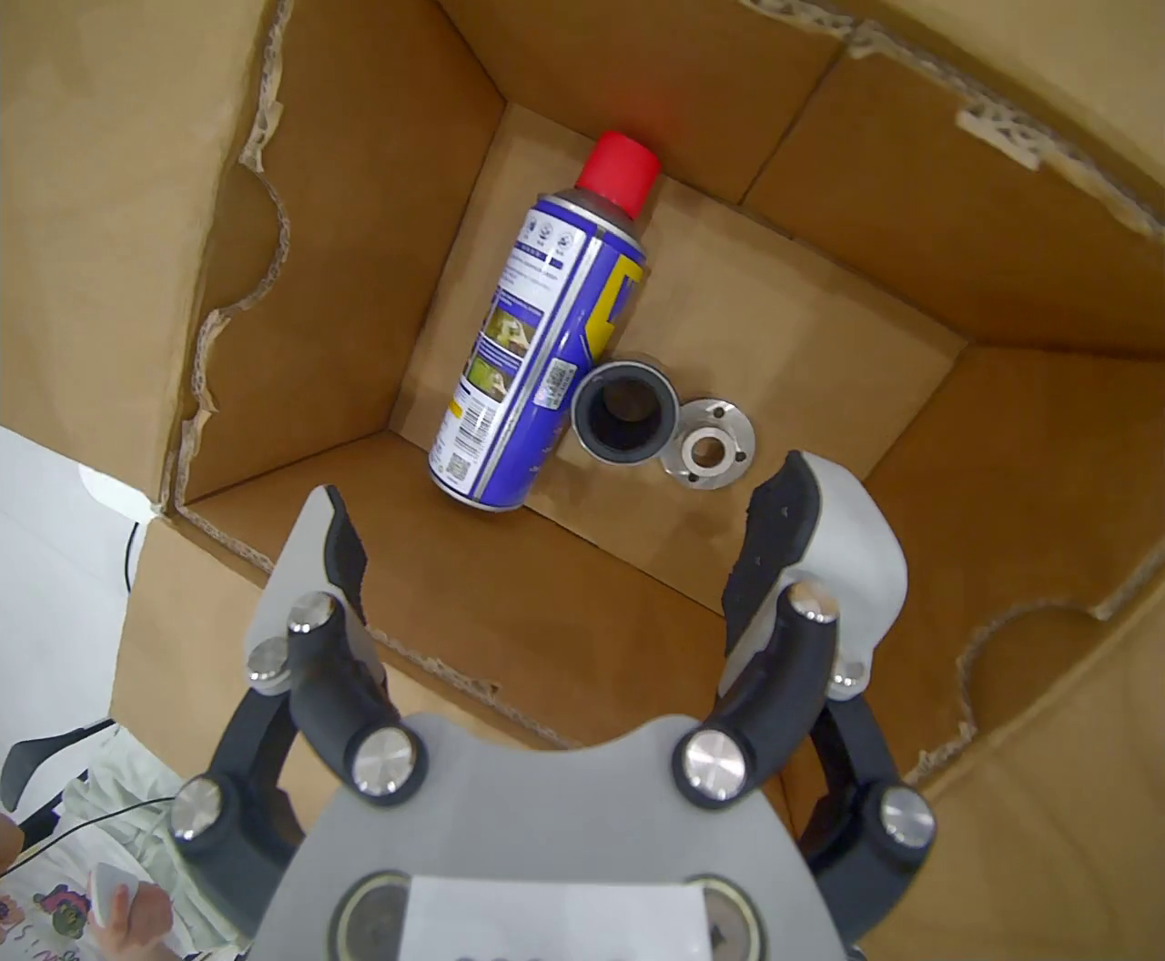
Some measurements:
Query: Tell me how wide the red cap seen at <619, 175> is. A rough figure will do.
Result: The red cap seen at <619, 175>: about 3 centimeters.
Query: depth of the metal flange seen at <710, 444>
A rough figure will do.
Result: I'd say 26 centimeters.
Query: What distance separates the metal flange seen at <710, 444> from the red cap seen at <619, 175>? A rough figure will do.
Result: approx 15 centimeters
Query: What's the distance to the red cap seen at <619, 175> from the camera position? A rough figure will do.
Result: The camera is 19 centimeters from the red cap seen at <619, 175>.
